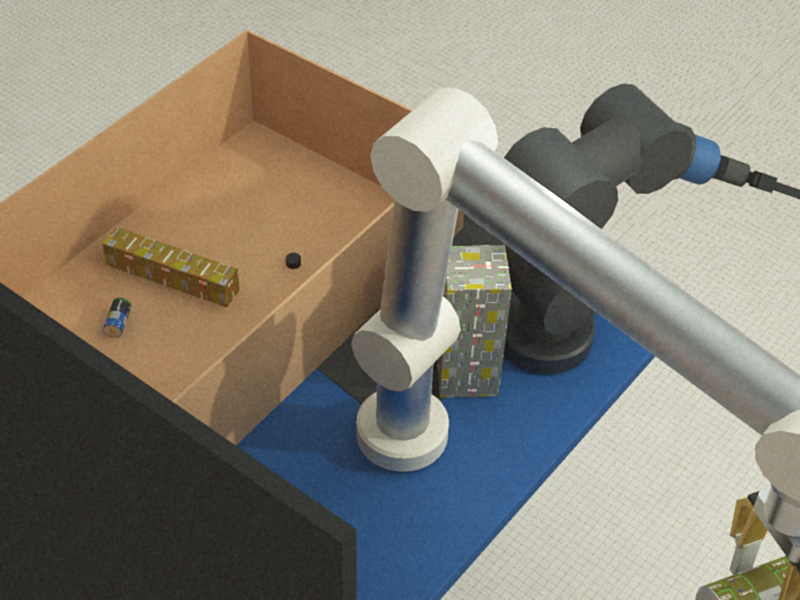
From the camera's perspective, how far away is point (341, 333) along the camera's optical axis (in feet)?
5.89

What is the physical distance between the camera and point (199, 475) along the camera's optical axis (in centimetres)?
133.7

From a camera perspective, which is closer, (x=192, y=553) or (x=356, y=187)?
(x=192, y=553)

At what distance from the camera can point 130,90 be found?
11.119ft

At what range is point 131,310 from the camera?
1839 millimetres

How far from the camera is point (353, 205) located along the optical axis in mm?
1993

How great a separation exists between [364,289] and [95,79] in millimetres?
1857

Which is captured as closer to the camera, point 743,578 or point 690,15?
point 743,578

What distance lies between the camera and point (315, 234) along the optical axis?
76.72 inches

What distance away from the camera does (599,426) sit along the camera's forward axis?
106.13 inches

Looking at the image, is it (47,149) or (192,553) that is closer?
(192,553)

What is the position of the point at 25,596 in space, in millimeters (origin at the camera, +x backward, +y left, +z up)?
(-2018, 557, -441)

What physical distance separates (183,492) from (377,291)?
0.52 metres

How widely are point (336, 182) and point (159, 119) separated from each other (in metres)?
0.28

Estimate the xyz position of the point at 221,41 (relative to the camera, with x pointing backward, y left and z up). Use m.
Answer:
(-3.538, 0.466, 0.674)

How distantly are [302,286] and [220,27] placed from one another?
2088mm

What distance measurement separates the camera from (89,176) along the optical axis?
72.90 inches
